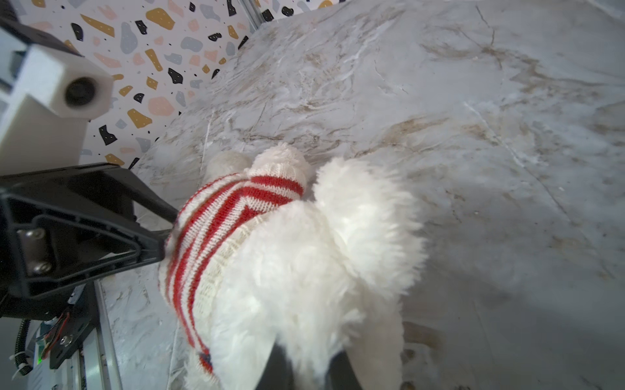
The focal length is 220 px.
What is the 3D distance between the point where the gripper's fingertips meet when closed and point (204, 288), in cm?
6.3

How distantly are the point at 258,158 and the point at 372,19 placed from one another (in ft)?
1.243

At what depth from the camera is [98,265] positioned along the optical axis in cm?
13.8

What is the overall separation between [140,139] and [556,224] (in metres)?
0.807

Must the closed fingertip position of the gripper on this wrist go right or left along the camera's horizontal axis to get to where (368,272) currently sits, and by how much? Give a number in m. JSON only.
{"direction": "right", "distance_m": 0.022}

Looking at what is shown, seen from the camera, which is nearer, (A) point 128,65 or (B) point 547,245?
(B) point 547,245

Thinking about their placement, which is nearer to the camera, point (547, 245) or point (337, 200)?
point (337, 200)

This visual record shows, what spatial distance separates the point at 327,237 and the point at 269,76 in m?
0.472

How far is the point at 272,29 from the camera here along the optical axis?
62.5 cm

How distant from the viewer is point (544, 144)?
0.173 meters

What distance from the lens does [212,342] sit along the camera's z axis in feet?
0.337

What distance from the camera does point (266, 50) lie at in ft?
1.849

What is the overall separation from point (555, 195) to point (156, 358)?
1.243ft

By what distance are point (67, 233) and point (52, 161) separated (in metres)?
0.055

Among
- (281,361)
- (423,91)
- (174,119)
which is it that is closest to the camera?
(281,361)

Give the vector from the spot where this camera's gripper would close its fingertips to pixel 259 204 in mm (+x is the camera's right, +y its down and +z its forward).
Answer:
(-30, -43, 49)

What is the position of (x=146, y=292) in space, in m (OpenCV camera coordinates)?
(-0.215, 0.125, 0.294)

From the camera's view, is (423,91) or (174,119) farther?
(174,119)

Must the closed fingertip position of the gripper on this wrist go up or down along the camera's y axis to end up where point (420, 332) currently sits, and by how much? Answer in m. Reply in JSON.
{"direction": "down", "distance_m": 0.039}

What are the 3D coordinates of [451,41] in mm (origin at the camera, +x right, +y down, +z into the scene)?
(183, -180, 279)

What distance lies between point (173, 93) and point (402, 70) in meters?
0.635

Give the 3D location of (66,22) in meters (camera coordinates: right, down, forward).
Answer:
(-0.522, -0.345, 0.476)

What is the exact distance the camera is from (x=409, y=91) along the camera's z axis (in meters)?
0.268

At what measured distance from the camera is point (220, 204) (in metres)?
0.144

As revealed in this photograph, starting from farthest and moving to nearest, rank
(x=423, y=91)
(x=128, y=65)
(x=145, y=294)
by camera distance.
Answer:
(x=128, y=65), (x=145, y=294), (x=423, y=91)

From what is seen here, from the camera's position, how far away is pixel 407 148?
0.227 meters

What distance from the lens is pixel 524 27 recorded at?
0.240 m
